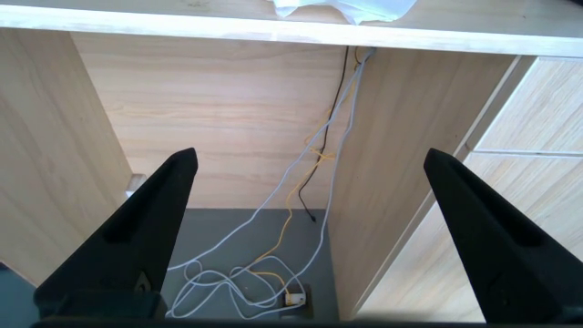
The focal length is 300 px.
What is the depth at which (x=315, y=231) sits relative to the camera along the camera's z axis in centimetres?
123.9

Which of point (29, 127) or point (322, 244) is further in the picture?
point (322, 244)

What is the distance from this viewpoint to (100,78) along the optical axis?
33.66 inches

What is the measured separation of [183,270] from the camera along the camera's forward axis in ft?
3.695

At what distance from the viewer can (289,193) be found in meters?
1.233

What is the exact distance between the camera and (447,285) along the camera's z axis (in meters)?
0.701

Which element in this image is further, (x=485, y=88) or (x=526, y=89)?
(x=485, y=88)

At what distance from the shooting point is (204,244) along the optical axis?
46.85 inches

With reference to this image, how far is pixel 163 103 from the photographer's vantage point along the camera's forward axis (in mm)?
918

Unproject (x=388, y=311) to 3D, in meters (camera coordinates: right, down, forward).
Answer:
(0.252, 0.372, 0.825)

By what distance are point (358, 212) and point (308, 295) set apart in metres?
0.422

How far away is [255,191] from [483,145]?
937 millimetres

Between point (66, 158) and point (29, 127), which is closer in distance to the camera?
point (29, 127)

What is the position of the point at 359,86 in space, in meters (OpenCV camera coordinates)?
(0.180, -0.236, 0.844)

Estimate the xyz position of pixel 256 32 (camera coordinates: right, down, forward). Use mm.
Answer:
(-31, -114, 249)

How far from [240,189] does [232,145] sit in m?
0.232

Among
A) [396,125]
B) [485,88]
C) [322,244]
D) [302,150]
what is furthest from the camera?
[322,244]

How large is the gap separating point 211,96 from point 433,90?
24.73 inches

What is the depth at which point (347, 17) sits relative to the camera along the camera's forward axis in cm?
25.1

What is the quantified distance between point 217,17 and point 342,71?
66.2 cm

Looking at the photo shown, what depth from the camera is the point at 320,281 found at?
1122 millimetres

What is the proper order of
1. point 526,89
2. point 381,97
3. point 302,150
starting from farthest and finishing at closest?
1. point 302,150
2. point 381,97
3. point 526,89

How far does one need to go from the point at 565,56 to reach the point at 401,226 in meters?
0.368
